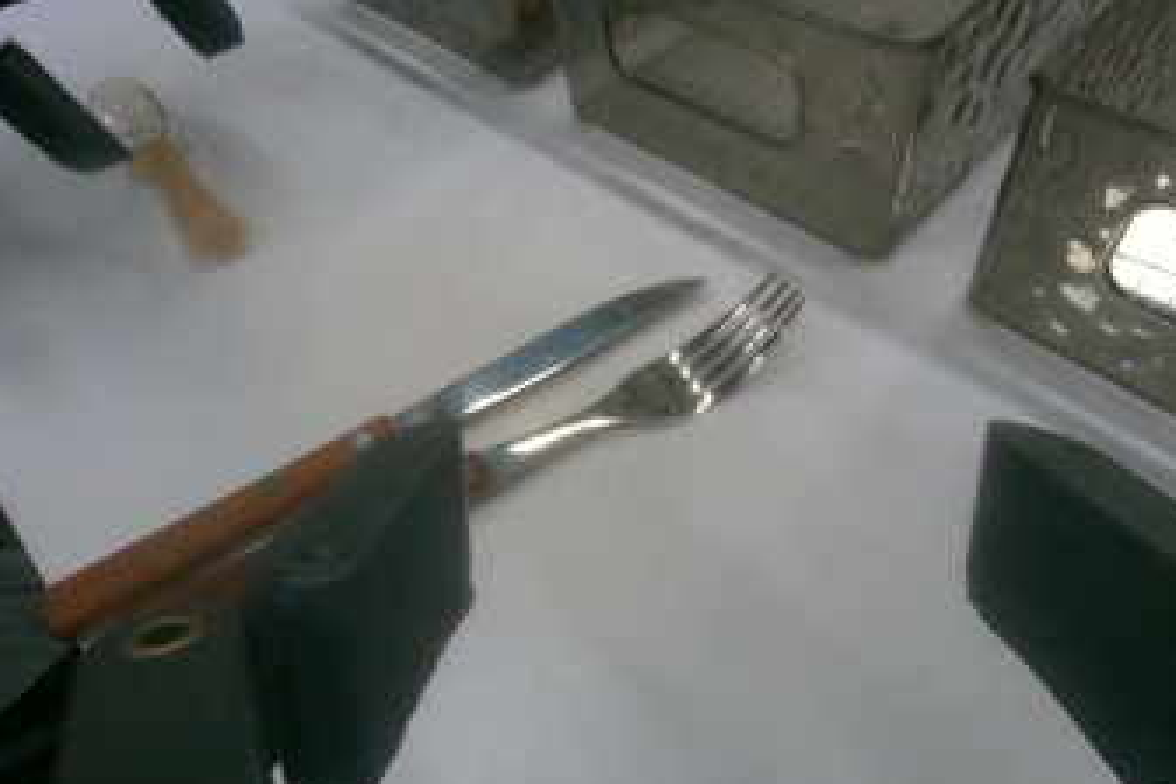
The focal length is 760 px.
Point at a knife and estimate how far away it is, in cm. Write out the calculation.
Pixel: (85, 596)
Edge pixels: (45, 621), (689, 281)
Size in the image = √((689 - 45)² + (621 - 281)²) = 728 px
Physical size ≈ 20.2 cm
Distance from the camera = focal length · physical size / size in the image = 760 · 20.2 / 728 = 21.1 cm
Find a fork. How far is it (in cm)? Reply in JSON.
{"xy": [680, 386], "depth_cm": 23.0}
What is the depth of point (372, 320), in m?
0.259
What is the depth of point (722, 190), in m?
0.282
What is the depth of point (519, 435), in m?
0.227
